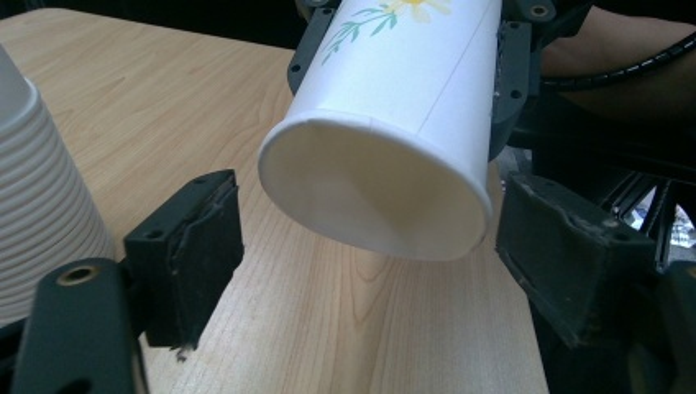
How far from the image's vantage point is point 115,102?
33.0cm

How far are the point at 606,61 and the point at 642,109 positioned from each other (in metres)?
0.073

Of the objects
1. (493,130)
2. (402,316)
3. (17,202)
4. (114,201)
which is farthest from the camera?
(114,201)

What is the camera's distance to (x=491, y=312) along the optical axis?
20.9 centimetres

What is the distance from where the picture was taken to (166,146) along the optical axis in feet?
0.949

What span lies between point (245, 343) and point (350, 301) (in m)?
0.060

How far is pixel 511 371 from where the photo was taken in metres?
0.184

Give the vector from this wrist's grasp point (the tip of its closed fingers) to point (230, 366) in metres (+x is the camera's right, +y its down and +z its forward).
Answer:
(-0.066, 0.079, 0.058)

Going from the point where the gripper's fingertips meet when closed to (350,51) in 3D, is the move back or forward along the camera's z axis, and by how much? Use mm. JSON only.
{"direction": "back", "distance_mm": 28}

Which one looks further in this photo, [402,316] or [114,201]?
[114,201]

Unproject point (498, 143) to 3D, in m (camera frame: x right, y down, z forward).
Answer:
(0.045, -0.016, 0.105)

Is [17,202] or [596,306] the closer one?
[596,306]

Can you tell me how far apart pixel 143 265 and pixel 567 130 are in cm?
35.9

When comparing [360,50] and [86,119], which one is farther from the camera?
[86,119]

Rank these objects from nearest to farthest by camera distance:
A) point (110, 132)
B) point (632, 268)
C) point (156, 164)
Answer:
point (632, 268) → point (156, 164) → point (110, 132)

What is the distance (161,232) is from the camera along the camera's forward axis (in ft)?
0.240

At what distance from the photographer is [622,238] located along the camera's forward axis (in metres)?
0.069

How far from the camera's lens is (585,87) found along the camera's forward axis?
28.6 cm

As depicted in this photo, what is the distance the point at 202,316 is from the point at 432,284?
161 mm

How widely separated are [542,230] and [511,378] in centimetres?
13.3

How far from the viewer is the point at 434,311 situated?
20.5cm

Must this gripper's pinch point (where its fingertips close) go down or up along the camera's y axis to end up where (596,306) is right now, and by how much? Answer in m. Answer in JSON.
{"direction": "down", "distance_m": 0.020}

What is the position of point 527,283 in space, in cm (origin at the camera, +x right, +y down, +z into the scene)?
(4.6, 2.2, 9.1)

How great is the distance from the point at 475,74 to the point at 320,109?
0.042 meters

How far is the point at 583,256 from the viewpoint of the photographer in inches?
2.88

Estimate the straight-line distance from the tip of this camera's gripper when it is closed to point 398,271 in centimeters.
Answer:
12.2

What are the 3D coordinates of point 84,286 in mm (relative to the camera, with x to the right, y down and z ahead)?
(-48, 16, 64)
